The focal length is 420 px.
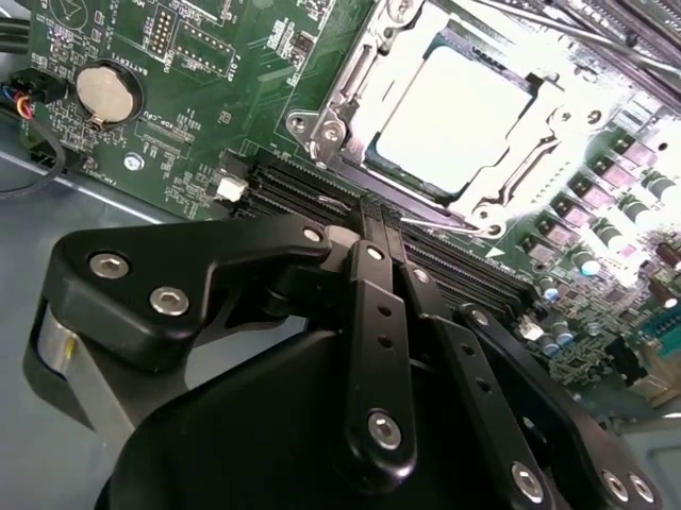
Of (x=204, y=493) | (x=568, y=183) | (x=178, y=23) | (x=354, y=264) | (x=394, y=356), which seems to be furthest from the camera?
(x=568, y=183)

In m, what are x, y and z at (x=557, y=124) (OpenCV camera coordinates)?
(0.079, -0.046, 0.151)

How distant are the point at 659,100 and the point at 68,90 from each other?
216 mm

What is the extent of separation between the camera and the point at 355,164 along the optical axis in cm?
16.3

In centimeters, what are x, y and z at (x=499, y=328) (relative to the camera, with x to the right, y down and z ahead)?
(4.5, 2.1, 11.7)

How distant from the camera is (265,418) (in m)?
0.064

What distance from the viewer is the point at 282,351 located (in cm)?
7.9

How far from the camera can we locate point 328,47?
14.4cm

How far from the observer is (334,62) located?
14.7 cm

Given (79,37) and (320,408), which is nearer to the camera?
(320,408)

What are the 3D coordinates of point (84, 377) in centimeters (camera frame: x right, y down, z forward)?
(-4.2, 2.1, 7.0)

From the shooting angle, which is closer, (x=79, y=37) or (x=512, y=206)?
(x=79, y=37)

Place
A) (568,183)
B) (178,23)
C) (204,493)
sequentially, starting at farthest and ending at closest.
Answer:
(568,183)
(178,23)
(204,493)

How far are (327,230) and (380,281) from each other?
32mm

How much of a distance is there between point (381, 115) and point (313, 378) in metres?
0.104

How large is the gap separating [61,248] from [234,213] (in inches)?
3.80

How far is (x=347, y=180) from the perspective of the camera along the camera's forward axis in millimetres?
170

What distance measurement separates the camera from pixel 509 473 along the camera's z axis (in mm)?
64

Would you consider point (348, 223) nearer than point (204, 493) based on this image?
No

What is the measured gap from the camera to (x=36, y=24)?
14.4 centimetres

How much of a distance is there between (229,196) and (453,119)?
0.281 feet

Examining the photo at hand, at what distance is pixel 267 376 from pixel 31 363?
46 mm

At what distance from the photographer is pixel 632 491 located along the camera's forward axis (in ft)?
0.254
